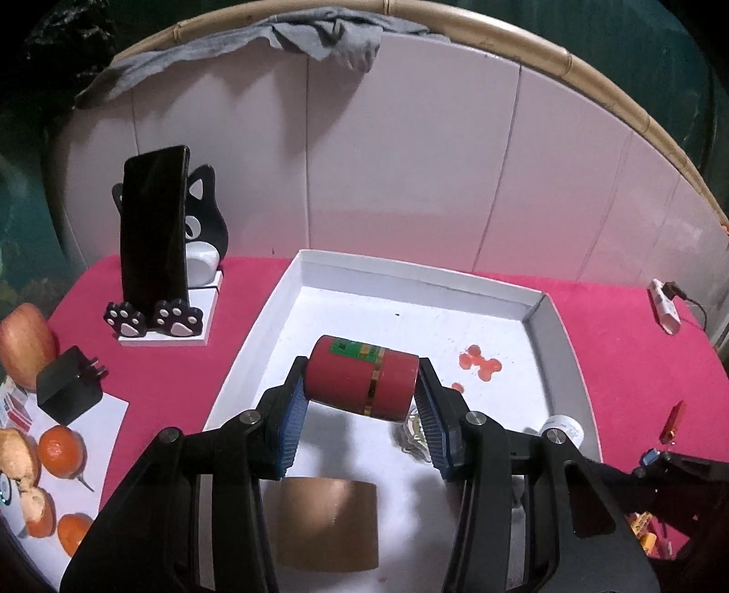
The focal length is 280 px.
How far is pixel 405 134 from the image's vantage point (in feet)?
0.74

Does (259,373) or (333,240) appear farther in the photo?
(333,240)

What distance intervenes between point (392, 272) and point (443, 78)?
7.58 inches

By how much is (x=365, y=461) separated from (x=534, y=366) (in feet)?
0.58

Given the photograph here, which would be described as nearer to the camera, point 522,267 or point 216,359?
point 216,359

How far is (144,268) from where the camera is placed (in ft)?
0.64

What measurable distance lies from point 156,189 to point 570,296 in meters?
0.49

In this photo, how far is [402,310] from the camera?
265mm

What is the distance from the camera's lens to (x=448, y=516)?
0.13 m

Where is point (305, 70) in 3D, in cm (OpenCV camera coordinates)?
(-4.9, -19.9, 18.2)

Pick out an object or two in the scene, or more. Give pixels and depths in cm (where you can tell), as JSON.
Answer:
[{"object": "apple", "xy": [25, 347]}, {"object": "white tray", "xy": [410, 281], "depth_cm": 26.2}, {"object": "red can", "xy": [362, 377], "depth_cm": 9.8}, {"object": "black charger", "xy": [69, 386]}, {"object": "cat-shaped stand", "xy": [211, 223], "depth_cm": 23.8}, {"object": "brown tape roll", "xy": [328, 522], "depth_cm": 9.5}]

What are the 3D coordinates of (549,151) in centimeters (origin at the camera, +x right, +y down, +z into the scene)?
(20.5, -16.0, 22.3)

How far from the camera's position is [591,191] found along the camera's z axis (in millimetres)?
246

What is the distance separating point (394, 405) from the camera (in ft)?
0.32

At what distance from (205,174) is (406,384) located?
0.23 metres

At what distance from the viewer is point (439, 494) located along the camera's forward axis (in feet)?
0.48

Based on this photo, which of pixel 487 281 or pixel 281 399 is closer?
pixel 281 399

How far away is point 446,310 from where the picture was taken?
0.889ft
